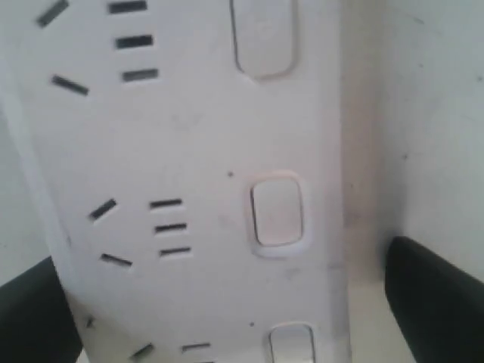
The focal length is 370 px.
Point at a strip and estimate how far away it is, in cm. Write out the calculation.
Pixel: (190, 151)
Edge pixels: (28, 181), (342, 181)
Size in the image = 342 − 28 = 314 px
True size ≈ 7.0 cm
Distance from the camera = focal length × true size / size in the image = 370 × 7.0 / 314 = 8.2 cm
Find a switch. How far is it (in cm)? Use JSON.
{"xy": [277, 212], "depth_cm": 8.7}
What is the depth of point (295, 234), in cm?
8.9
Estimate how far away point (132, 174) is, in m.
0.082
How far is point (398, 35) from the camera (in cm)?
10.0
